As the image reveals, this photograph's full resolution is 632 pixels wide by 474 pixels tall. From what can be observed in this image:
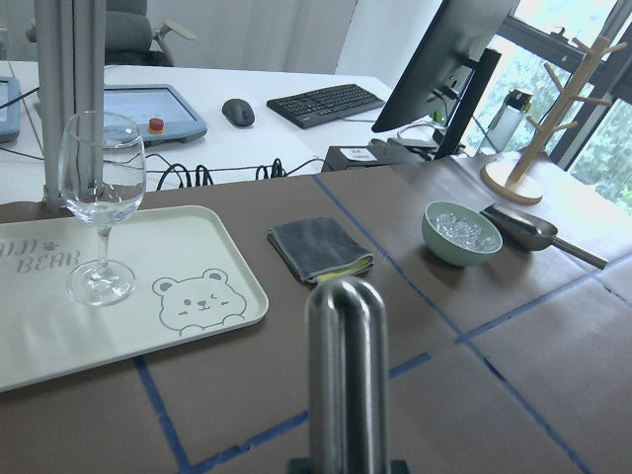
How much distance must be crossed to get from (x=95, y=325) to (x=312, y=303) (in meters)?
0.437

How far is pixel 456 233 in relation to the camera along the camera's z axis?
30.45 inches

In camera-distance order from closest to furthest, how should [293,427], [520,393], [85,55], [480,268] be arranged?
[293,427] → [85,55] → [520,393] → [480,268]

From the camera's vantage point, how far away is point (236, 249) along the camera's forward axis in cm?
61.6

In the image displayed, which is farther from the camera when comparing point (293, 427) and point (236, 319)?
point (236, 319)

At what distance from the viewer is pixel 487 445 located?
20.01 inches

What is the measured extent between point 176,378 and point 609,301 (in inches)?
29.70

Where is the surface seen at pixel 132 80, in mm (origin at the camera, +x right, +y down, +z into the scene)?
(-470, -408, 1175)

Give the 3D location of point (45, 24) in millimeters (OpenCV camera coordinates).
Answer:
(-269, -215, 454)

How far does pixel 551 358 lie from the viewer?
653mm

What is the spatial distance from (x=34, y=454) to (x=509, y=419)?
49.4 cm

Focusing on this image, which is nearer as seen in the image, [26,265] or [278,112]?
[26,265]

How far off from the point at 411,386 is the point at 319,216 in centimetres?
32.2

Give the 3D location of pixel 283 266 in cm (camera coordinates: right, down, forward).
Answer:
(-4.5, 3.7, 63.9)

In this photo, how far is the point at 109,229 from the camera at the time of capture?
472mm

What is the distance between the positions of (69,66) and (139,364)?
0.323m

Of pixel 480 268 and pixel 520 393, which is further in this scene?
pixel 480 268

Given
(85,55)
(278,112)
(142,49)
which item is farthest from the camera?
(142,49)

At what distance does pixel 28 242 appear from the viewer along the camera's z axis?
539mm

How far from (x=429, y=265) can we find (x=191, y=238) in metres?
0.373

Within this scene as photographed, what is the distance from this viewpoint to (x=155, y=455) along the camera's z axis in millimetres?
399

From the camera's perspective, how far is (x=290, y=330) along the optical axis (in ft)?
1.813

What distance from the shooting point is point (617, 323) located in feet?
2.525
